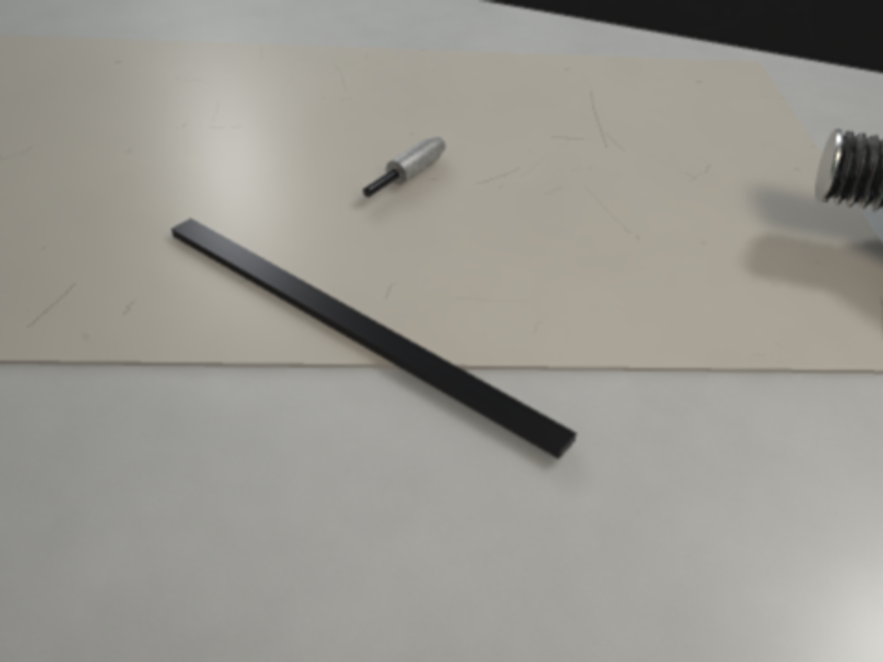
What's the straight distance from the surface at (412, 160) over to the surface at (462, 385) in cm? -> 11.6 cm
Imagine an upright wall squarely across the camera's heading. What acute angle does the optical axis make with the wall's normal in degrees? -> 41 degrees
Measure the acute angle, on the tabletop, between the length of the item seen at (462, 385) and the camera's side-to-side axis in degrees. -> 38 degrees
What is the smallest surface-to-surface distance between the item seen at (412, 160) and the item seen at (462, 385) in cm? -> 5.0 cm
